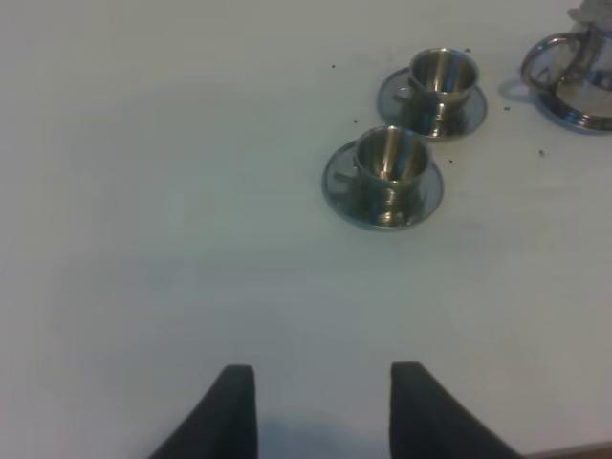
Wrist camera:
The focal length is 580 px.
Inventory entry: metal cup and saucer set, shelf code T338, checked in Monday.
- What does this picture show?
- It shows a robot gripper's view of a light-coloured table holding two metal cups on saucers and part of a larger metal vessel.
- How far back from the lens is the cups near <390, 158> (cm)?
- I'd estimate 42.8 centimeters.
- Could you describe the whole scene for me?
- Two small metal cups sit on round metal saucers on a pale, smooth tabletop, with part of a larger metal vessel with a handle at the top right. Two dark gripper fingers reach in from the bottom edge. Much of the table is empty, apart from a few small dark specks near the metalware.
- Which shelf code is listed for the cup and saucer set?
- The listed shelf code is T338.
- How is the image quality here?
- The picture is slightly soft, with fairly dim, even lighting and faint reflections on the table.
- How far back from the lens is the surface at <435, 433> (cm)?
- I'd estimate 9.0 centimeters.
